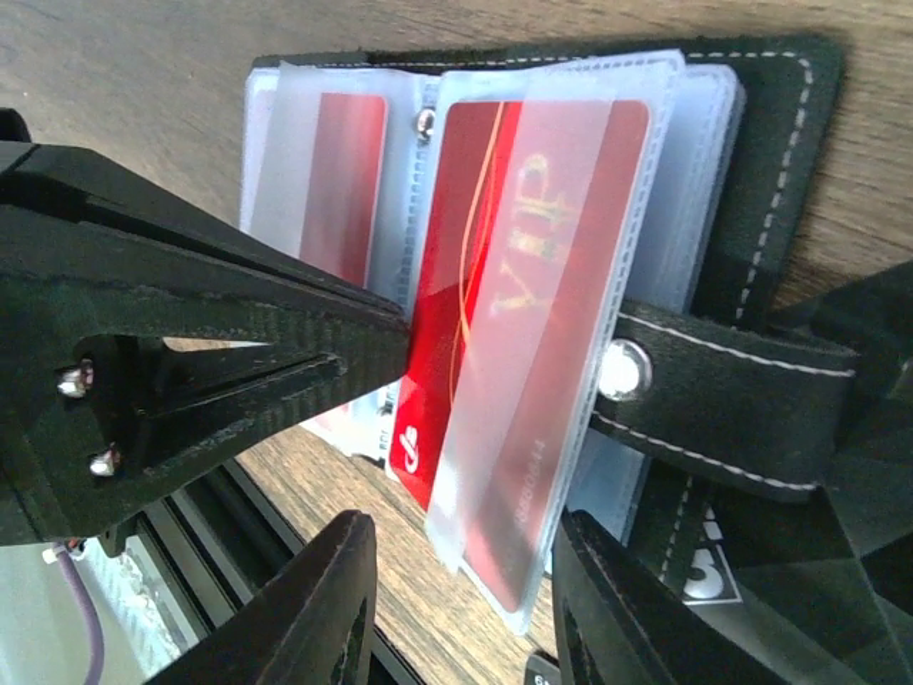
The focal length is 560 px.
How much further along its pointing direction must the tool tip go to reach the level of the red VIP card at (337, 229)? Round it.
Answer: ~6 cm
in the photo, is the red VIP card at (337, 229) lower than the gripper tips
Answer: no
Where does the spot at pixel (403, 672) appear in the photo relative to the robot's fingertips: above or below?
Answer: below
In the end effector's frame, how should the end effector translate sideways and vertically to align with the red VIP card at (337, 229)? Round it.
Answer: left: 3 cm / up: 4 cm
